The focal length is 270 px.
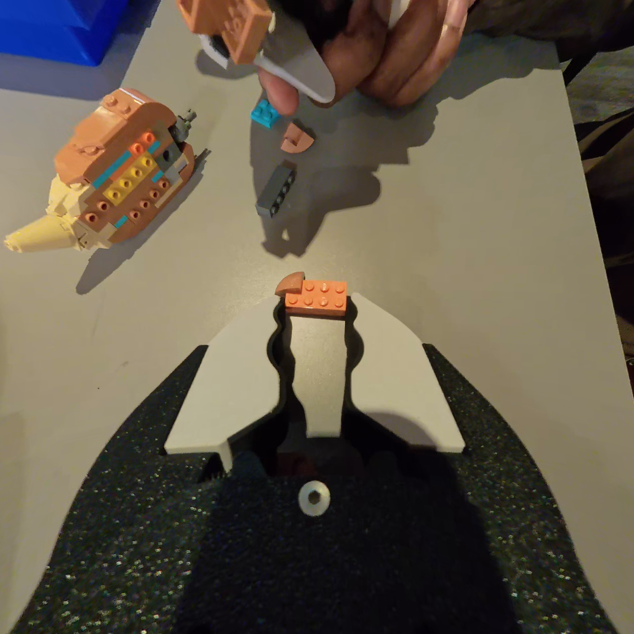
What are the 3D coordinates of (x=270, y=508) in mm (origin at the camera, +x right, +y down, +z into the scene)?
(-8, 35, 48)

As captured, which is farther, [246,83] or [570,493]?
[246,83]

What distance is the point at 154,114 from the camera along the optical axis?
131 mm

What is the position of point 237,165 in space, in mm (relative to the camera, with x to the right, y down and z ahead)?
(-52, -99, 174)

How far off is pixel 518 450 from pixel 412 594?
41 mm

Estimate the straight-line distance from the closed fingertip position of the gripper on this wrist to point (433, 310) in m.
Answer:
0.07

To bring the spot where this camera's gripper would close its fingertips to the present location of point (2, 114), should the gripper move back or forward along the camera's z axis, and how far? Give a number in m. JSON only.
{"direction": "forward", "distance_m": 0.035}

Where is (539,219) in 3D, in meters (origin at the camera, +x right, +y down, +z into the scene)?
(0.141, -0.062, 0.169)

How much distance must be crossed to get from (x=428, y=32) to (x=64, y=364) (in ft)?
0.82

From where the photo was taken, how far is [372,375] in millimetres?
81

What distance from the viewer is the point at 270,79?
0.381 feet

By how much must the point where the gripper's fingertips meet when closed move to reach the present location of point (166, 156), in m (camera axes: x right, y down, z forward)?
(-0.084, -0.081, 0.005)

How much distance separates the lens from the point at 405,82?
150mm

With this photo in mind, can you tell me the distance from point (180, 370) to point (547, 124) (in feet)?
0.91

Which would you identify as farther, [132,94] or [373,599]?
[132,94]

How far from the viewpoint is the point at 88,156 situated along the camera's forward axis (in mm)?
119

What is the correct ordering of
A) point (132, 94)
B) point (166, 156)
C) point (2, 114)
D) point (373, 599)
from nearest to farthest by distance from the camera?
point (373, 599) < point (132, 94) < point (166, 156) < point (2, 114)

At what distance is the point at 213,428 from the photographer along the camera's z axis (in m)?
0.07

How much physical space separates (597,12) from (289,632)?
0.35m

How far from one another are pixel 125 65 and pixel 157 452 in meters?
0.27

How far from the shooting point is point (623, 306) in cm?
16.4

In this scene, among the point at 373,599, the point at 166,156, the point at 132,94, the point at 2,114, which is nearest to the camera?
the point at 373,599

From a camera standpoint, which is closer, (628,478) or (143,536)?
(143,536)

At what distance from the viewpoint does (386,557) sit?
0.04 m

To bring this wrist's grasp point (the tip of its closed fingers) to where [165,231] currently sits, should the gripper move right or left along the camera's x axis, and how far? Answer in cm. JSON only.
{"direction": "left", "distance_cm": 9.1}

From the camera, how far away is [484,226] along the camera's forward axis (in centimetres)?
16.7

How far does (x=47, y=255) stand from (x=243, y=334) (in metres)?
0.15
